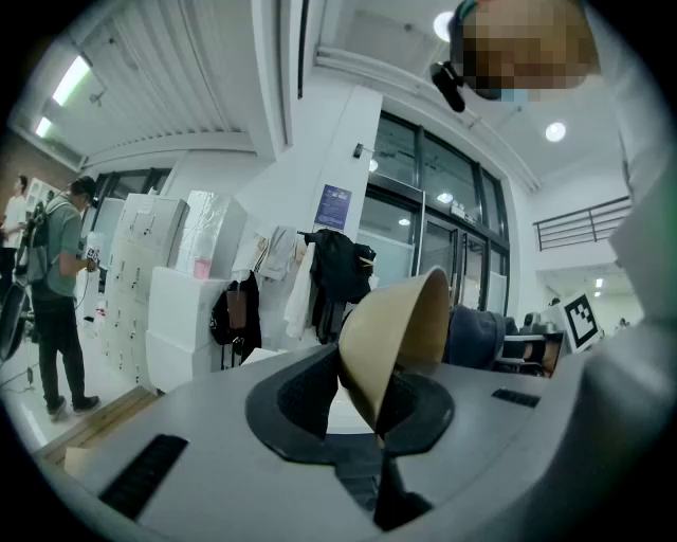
Of the pair point [311, 132] and point [349, 253], the one farther out is point [311, 132].
Seen from the camera, point [367, 230] lies at a depth of 2.1 metres.
The z-distance from the camera to point [398, 233] is 2.2 metres.
Measured from the camera, point [315, 289] is 1.3 metres away.
Point [297, 338] sits 1.1 metres from the camera.
